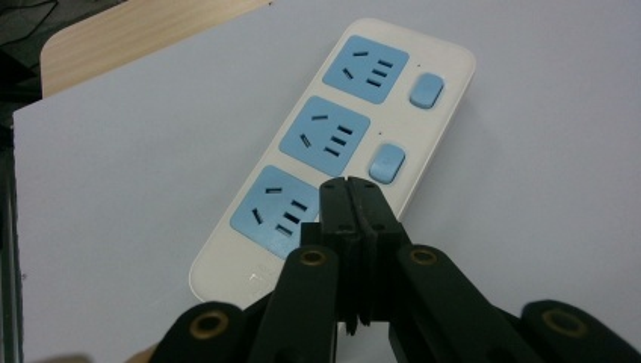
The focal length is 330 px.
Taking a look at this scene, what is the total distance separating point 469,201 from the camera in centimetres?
16.5

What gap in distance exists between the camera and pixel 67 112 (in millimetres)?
225

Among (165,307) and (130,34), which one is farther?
(130,34)

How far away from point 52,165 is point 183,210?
103 mm

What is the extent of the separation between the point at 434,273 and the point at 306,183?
0.090m

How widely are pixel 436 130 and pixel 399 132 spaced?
0.053 feet

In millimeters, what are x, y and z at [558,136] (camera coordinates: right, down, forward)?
(125, -24, 171)

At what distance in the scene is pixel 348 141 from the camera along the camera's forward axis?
15.3cm

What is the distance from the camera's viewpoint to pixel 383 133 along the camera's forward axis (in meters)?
0.152

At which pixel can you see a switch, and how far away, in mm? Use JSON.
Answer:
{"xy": [389, 161], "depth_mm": 145}

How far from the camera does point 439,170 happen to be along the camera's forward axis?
17.3cm

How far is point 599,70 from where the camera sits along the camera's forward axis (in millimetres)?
180

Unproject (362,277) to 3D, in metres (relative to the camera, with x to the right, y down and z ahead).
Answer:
(0.010, 0.024, 0.081)

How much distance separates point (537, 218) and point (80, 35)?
1.205 feet

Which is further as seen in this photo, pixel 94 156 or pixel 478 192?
pixel 94 156

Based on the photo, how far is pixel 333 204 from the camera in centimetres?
9.6

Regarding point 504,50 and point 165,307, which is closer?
point 165,307

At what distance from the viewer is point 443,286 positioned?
0.203 ft
